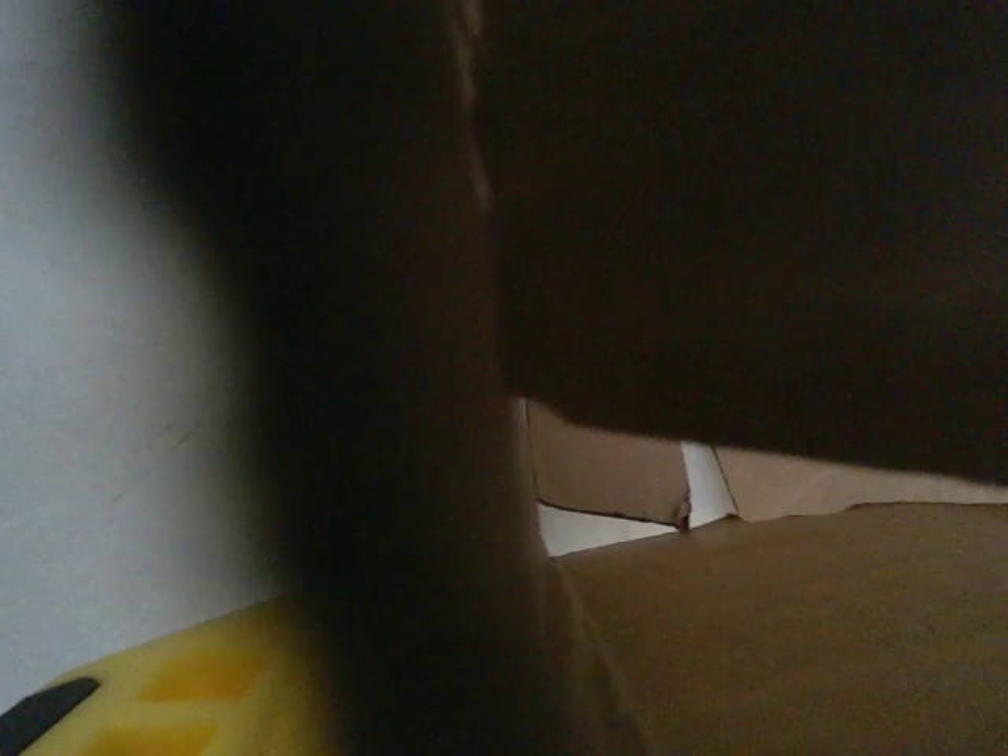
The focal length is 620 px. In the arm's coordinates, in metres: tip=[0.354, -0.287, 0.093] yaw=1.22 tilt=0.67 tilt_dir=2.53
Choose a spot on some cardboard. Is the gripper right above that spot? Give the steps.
Cardboard: pixel (772, 487)
Spot straight below the gripper: (441, 564)
Offset right in the picture ~ 0.109 m
Offset up in the picture ~ 0.020 m
Picture right, in the arm's axes = (cos(yaw), sin(yaw)) = (cos(1.22), sin(1.22)) = (0.344, 0.939)
Picture up, in the arm's axes = (-sin(yaw), cos(yaw)) = (-0.939, 0.344)
Move = offset right * picture right + offset up * picture up = 0.109 * (0.344, 0.939) + 0.020 * (-0.939, 0.344) = (0.019, 0.109) m
Target = tip + move = (0.354, -0.287) + (0.019, 0.109) = (0.373, -0.178) m
Length of the move = sqrt(0.019**2 + 0.109**2) = 0.111 m
Lined up (within 0.02 m)? 0.111 >= 0.02, so no
